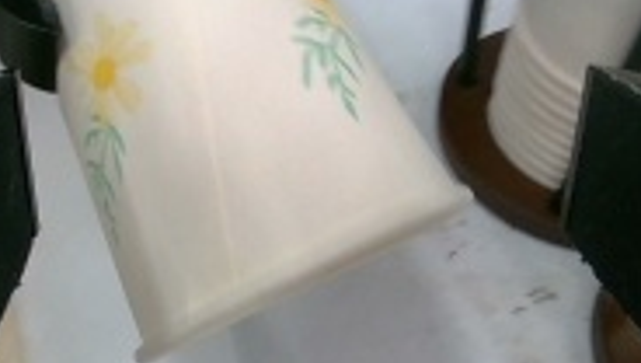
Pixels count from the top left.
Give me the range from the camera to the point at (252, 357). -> 0.235 meters
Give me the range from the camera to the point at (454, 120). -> 0.288 meters
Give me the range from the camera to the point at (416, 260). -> 0.260 meters
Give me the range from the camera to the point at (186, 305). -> 0.113 meters
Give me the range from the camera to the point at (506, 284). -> 0.255 meters
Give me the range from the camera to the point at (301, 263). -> 0.110 meters
